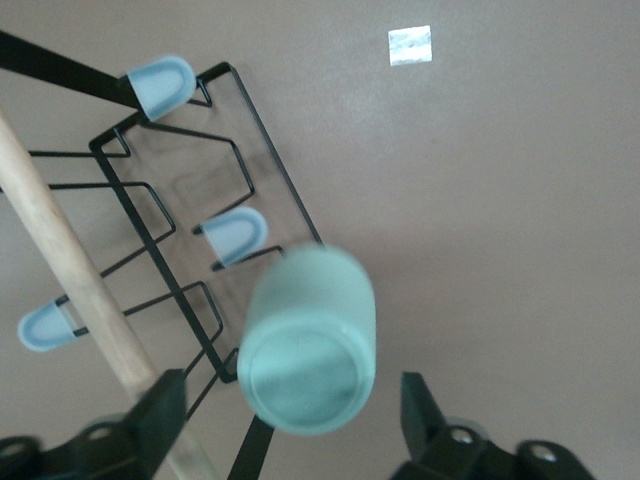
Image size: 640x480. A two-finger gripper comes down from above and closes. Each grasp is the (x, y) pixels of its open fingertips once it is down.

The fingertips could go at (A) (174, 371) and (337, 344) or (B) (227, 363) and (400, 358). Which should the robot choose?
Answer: B

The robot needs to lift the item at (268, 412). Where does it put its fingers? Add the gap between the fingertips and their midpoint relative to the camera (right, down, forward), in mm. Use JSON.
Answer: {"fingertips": [[229, 312], [393, 362]], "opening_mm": 87, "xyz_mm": [-6, 48, 195]}

